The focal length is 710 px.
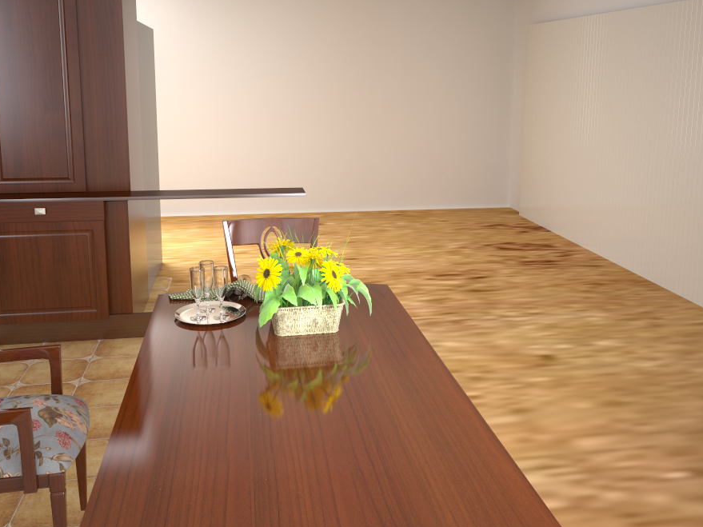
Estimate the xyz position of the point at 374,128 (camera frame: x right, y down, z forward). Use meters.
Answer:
(0.25, -1.43, 7.38)

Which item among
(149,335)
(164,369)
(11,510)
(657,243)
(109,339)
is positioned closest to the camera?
(164,369)

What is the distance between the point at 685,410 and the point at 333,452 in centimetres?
239

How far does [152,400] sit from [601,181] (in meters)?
4.88

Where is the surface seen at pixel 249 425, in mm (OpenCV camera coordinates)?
(-203, 318, 1449)

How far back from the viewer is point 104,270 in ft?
12.5

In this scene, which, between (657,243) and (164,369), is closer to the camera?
(164,369)

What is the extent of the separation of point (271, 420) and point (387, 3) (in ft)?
20.9

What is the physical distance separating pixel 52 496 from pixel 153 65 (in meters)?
3.88

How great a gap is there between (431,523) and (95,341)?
10.3 feet

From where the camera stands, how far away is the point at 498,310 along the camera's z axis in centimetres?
446

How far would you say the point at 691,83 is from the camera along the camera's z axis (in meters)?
4.45

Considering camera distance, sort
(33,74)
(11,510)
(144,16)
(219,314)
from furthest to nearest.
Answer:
(144,16)
(33,74)
(11,510)
(219,314)

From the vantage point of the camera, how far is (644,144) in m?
5.03

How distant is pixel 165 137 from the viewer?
23.2 feet

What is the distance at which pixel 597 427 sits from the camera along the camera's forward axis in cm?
303

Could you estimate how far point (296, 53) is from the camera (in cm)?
704

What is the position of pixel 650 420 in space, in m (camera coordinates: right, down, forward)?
(1.28, 0.67, 3.09)

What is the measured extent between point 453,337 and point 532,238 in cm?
263

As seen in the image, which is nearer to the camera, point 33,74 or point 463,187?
point 33,74

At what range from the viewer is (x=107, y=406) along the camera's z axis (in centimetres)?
319

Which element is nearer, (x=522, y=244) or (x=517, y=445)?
(x=517, y=445)

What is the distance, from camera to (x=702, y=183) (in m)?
4.43
